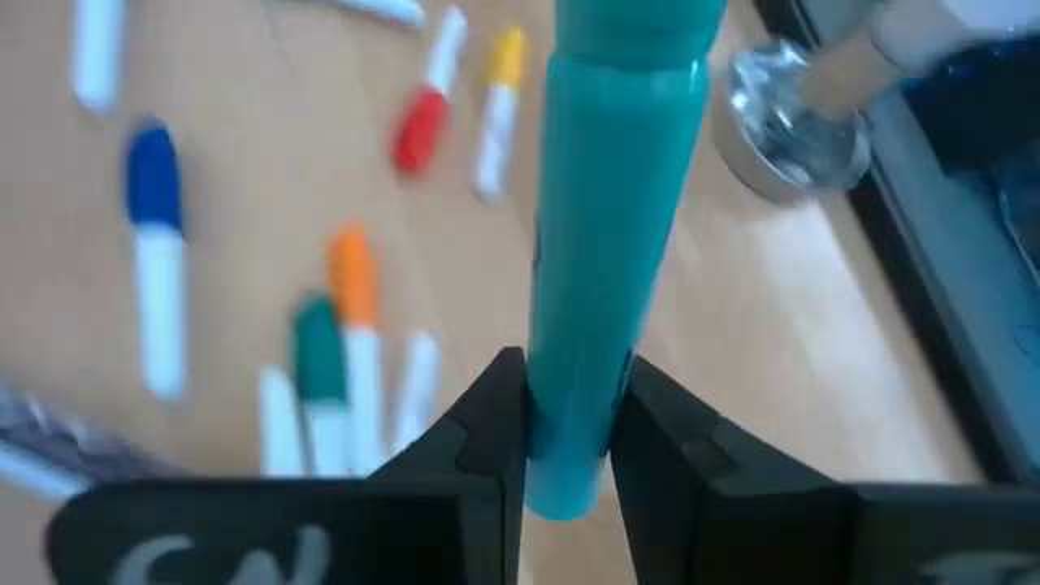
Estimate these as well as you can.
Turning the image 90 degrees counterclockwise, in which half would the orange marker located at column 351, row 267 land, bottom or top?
bottom

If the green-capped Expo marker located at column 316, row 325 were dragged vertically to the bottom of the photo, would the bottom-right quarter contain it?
no

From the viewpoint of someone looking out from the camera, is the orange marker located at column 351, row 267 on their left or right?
left

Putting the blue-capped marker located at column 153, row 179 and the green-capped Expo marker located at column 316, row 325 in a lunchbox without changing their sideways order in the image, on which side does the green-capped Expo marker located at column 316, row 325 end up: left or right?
right

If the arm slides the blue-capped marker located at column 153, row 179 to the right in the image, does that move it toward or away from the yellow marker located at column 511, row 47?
toward

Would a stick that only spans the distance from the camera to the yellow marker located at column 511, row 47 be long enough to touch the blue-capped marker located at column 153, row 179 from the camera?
yes

